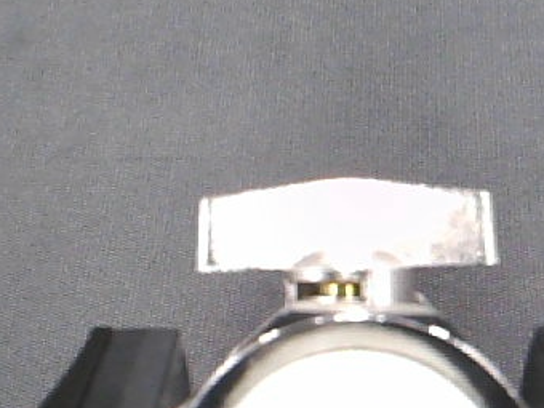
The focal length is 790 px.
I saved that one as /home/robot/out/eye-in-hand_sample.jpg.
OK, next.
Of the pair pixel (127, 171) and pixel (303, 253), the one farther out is pixel (127, 171).
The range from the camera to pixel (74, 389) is 92 mm.
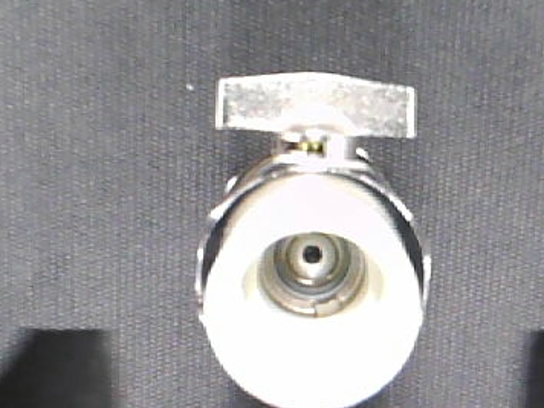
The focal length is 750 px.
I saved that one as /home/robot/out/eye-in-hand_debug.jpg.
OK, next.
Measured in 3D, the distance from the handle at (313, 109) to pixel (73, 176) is 85 mm.
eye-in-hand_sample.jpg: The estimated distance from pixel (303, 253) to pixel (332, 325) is 13 mm.
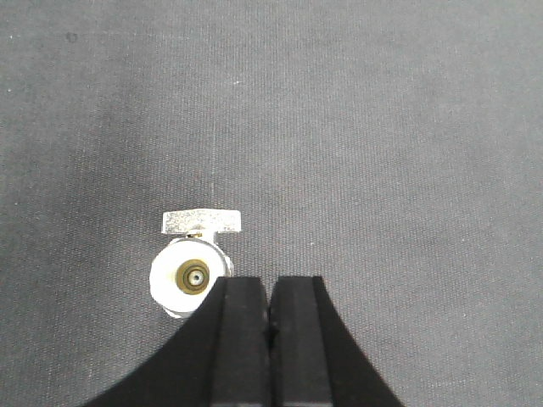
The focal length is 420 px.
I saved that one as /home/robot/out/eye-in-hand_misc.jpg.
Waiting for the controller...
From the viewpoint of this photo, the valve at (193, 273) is 219 mm away.
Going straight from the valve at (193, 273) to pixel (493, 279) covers 210 mm.
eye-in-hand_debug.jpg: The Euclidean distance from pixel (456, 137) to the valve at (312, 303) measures 71 mm.
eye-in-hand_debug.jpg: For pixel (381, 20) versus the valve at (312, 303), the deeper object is pixel (381, 20).
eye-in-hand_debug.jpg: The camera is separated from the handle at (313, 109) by 173 mm.
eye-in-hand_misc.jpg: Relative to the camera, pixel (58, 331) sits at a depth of 275 mm.
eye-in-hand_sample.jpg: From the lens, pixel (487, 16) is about 420 mm away.
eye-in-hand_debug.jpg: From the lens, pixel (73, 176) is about 224 mm away.
